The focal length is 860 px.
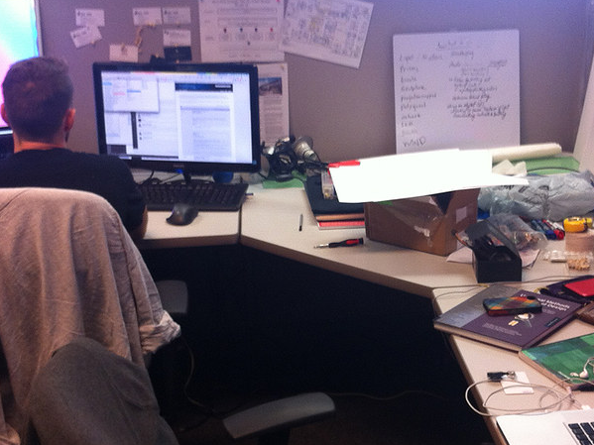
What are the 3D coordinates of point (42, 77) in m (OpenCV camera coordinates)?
(-0.61, -0.35, 2.09)

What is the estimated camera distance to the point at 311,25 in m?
2.65

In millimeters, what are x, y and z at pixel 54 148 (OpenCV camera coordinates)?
(-576, -177, 2072)

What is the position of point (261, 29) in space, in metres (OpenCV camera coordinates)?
(-0.11, -0.60, 2.65)

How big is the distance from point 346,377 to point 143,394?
174 centimetres

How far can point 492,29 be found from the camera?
2.68 metres

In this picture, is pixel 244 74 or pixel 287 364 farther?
pixel 287 364

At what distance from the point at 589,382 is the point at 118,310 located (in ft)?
3.01

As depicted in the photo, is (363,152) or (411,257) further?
(363,152)

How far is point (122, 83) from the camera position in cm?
257

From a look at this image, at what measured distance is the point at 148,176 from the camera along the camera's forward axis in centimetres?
275

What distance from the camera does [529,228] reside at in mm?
2101

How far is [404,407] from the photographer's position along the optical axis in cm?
273

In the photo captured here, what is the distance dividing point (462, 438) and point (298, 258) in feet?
2.76

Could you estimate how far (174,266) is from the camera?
9.96 ft

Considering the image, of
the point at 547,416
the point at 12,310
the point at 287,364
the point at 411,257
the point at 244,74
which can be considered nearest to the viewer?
the point at 547,416

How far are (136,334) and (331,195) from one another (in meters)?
0.81

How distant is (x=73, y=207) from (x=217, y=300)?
1.45 meters

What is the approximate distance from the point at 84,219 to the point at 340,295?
1.57 m

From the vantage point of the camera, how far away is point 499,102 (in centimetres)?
271

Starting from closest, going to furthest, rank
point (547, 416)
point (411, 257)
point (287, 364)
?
point (547, 416) → point (411, 257) → point (287, 364)

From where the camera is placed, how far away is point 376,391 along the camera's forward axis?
2.82 metres

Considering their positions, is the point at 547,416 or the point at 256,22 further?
the point at 256,22
